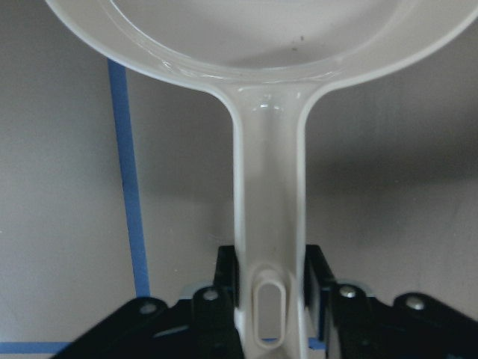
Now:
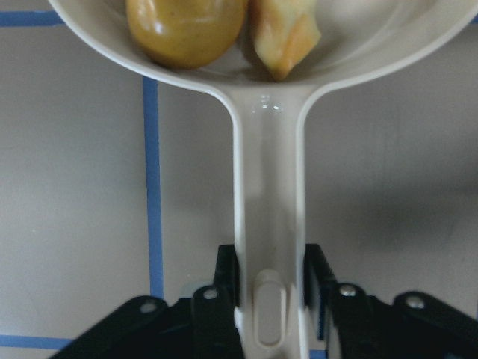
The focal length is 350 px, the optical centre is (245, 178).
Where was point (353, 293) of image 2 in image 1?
on the gripper
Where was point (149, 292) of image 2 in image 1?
[134, 291]
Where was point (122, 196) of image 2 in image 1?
[96, 189]
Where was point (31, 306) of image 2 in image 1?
[8, 310]
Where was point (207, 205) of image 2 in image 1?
[190, 194]
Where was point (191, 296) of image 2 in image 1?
on the gripper
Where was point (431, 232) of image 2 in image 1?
[435, 211]
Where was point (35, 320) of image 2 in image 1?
[14, 325]
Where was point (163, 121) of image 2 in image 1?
[134, 102]
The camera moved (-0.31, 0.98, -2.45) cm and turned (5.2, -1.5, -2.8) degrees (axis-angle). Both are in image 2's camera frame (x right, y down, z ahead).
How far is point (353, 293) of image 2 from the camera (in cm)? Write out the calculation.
In image 1: it moves with the camera, so can't triangulate
Depth by eye ~ 10.9 cm
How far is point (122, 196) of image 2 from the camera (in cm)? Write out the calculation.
In image 1: (96, 189)
Lens distortion: small
With the camera's turn undone = (96, 189) rotated by (-5.2, 1.5, 2.8) degrees = (105, 214)
Disparity in y = 214 - 196 = 18 px
Pixels from centre = 214 - 178 = 36 px
Depth = (focal length * move down - pixels from centre * move ahead) / disparity = (350 * 0.98 - 36 * (-2.45)) / 18 = (343 - (-88.2)) / 18 = 431.2 / 18 = 24.0 cm
